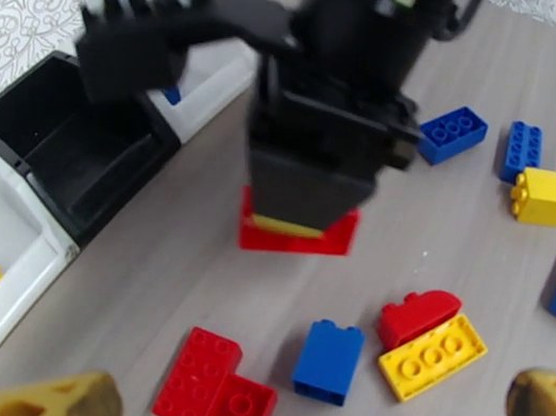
**In the camera image, does the yellow brick seen at (x=433, y=357) fail to be on the gripper's left?
a: yes b: no**
a

**If the camera photo were rotated 180 degrees, which side of the yellow brick seen at (x=433, y=357) would the blue brick seen at (x=326, y=363) appear on: right or left?
a: right b: left**
a

**If this photo were rotated 180 degrees, would the black bin seen at (x=84, y=155) end up right of centre?
a: no b: yes**
b

